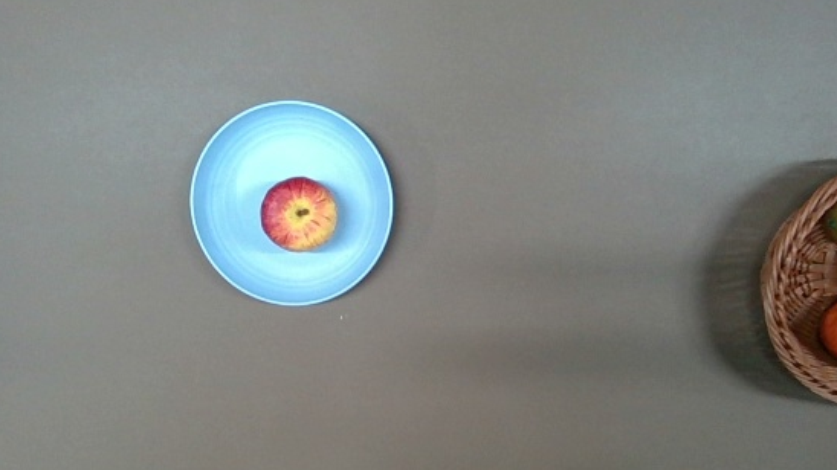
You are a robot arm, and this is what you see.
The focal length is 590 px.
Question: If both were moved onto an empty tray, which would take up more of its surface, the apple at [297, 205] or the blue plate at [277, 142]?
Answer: the blue plate

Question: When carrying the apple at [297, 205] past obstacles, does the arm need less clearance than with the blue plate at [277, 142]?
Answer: yes

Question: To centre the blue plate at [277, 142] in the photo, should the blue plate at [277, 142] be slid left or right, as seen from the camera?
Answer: right

